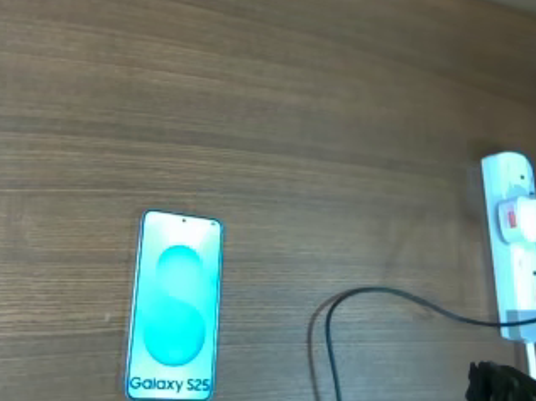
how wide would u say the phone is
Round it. 7cm
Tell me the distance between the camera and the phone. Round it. 45cm
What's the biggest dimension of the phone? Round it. 15cm
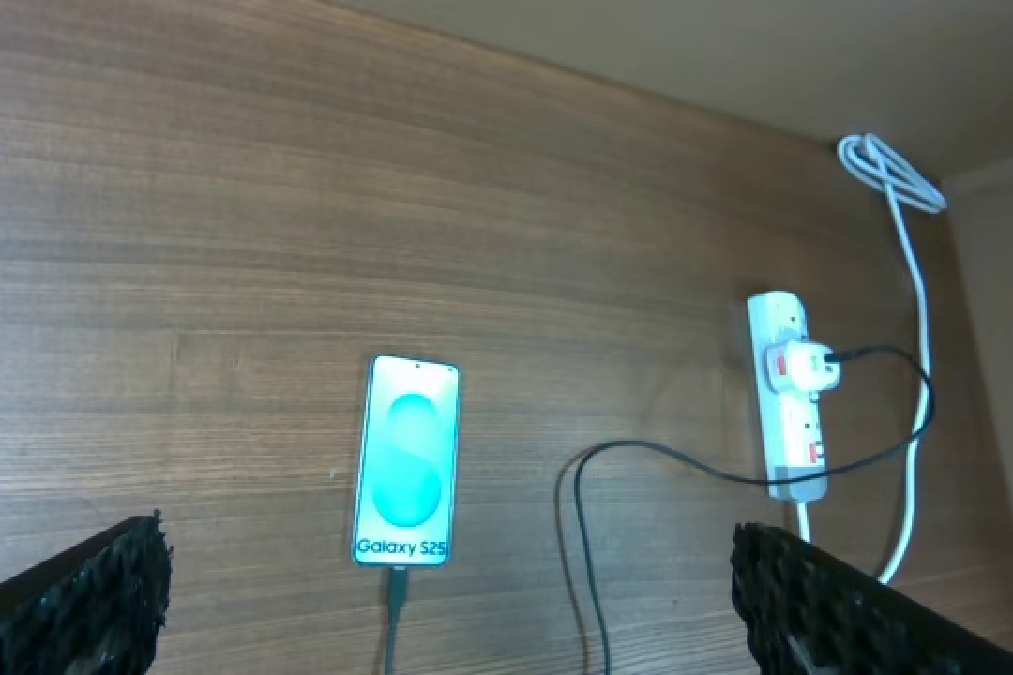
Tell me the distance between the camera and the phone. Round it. 45cm
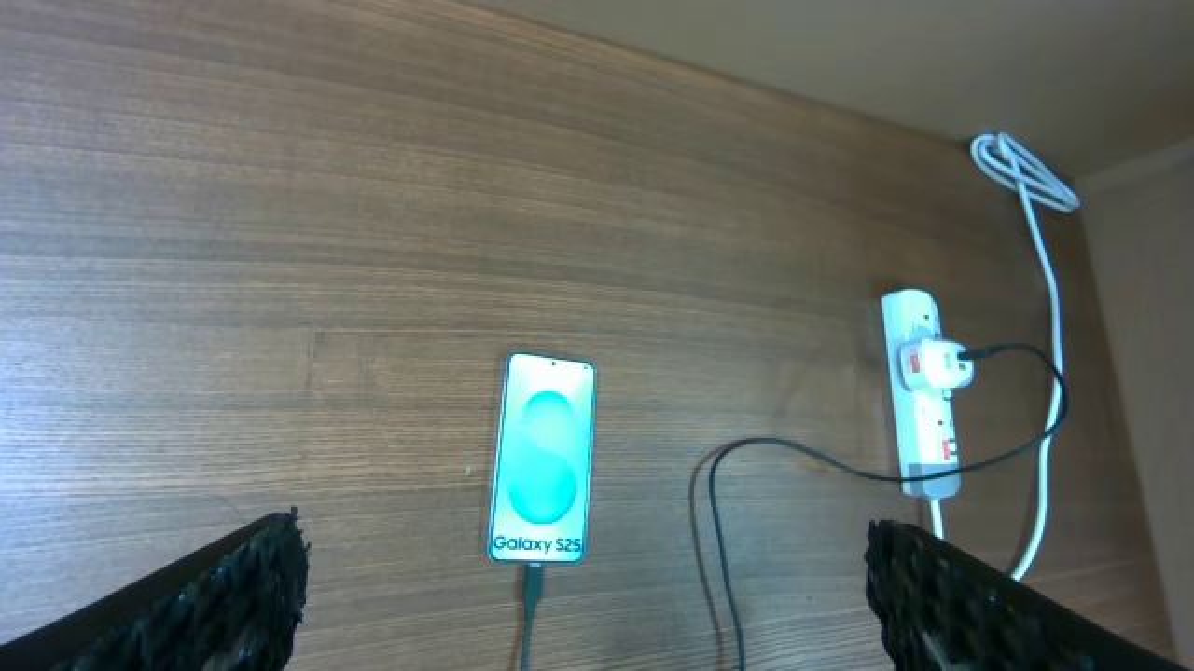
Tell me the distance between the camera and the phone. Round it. 45cm
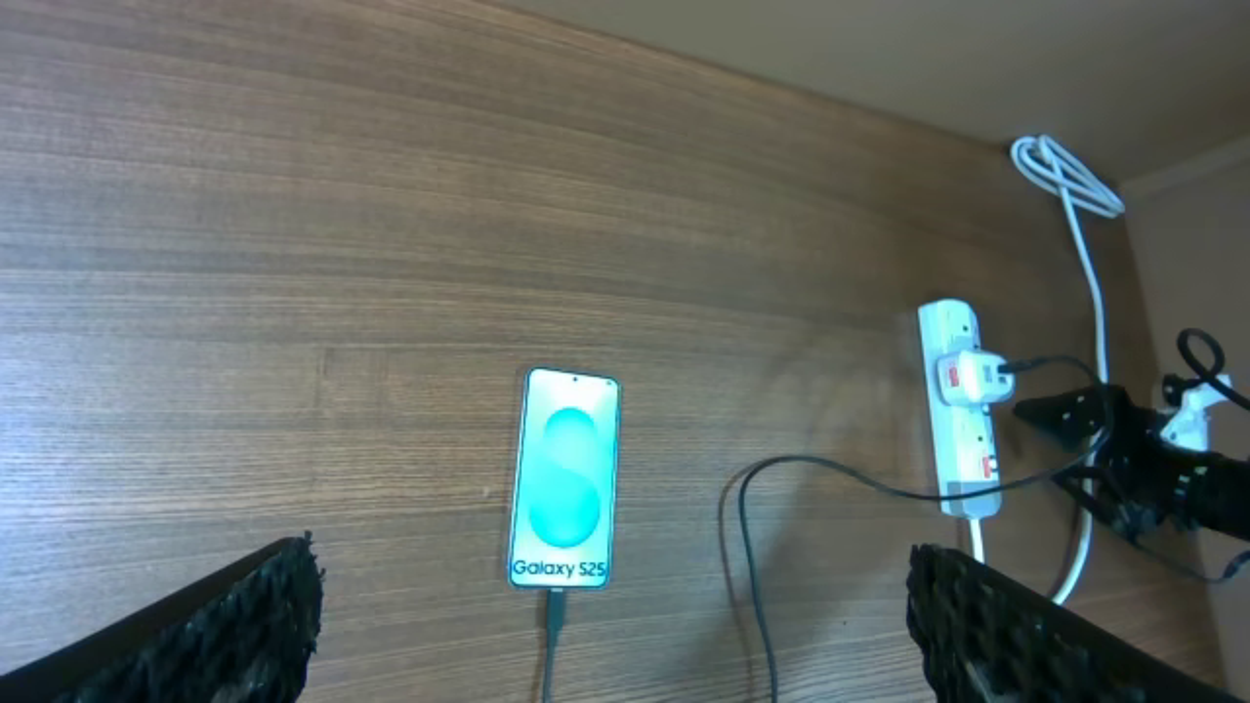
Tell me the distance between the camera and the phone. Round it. 45cm
